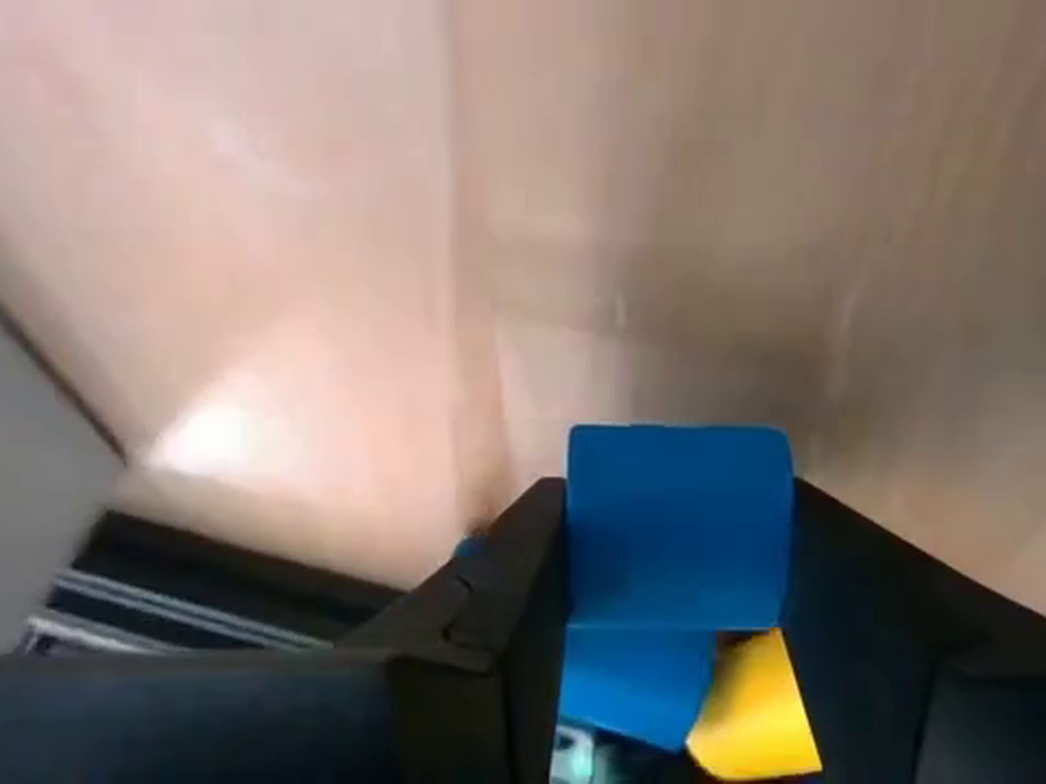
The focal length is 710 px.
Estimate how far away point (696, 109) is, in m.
0.08
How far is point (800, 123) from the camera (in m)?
0.08
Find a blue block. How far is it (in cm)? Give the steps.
Pixel: (678, 491)
Endpoints: (566, 526), (791, 530)
Span in pixels = sqrt((791 - 566)^2 + (530 - 526)^2) = 225 px
Actual span: about 2.9 cm
Distance = focal length * actual span / span in pixels = 710 * 2.9 / 225 = 9.2 cm
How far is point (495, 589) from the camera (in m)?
0.07
